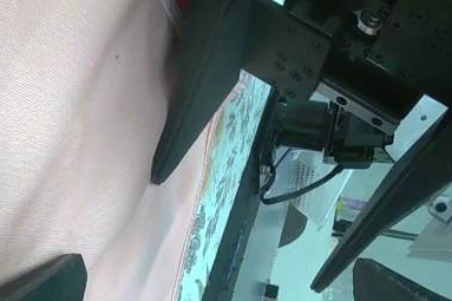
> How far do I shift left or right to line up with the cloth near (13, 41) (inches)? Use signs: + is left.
2.0
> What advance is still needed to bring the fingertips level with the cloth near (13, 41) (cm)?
2.2
